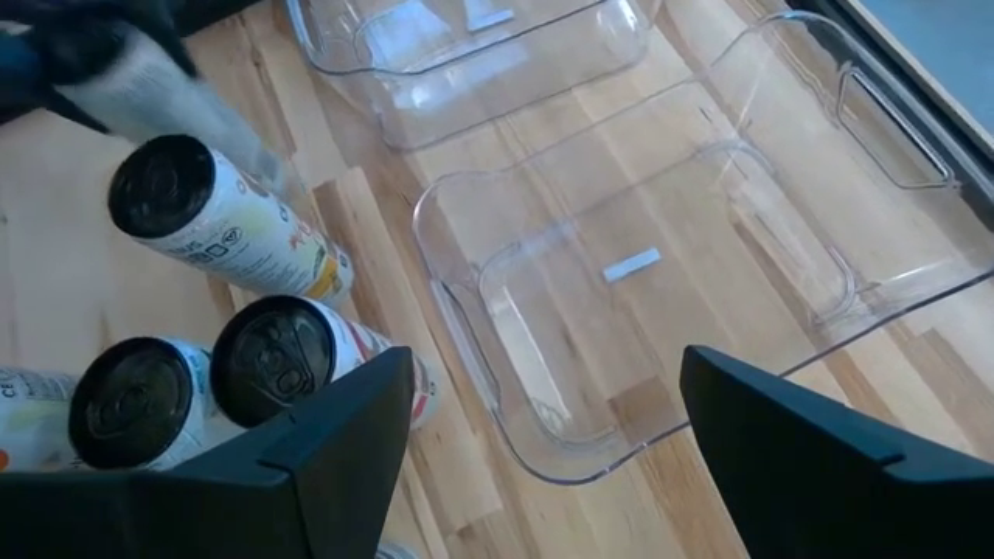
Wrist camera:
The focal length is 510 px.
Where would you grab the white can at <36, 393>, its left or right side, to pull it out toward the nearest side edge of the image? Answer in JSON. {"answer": "left"}
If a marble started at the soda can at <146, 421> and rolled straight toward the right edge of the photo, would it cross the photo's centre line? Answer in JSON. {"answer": "yes"}
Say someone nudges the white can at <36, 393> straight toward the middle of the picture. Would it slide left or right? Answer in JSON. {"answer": "right"}
